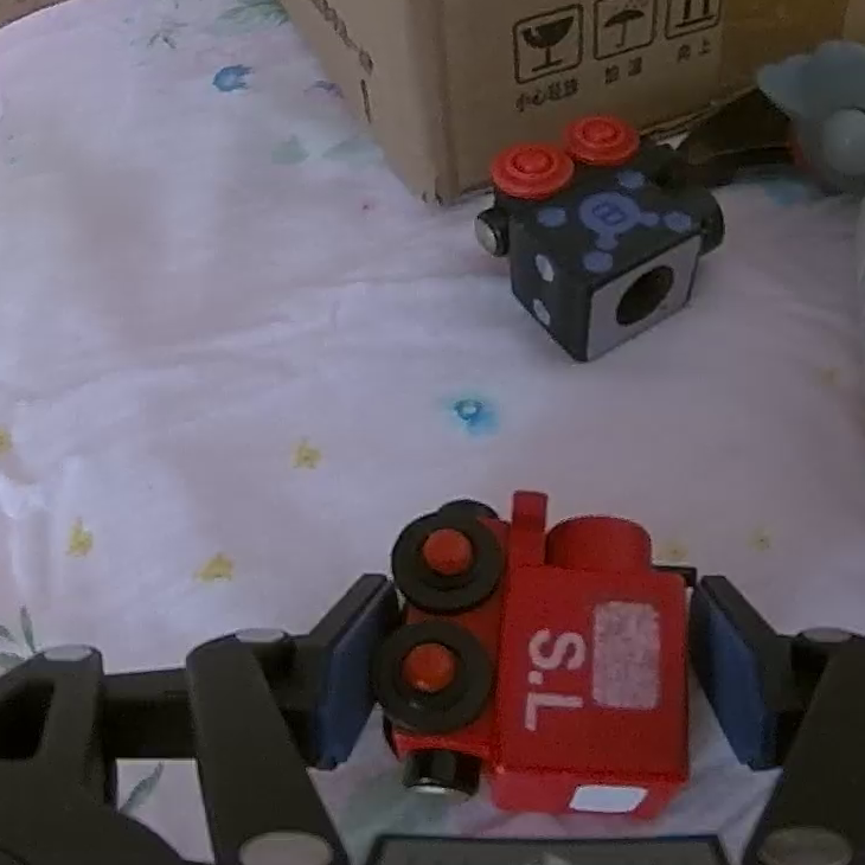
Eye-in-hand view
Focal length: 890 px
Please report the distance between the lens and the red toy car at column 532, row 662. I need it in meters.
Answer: Looking through the camera, the red toy car at column 532, row 662 is about 0.124 m away.
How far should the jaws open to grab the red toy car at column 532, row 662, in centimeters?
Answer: The breadth of the red toy car at column 532, row 662 is about 4.5 cm.
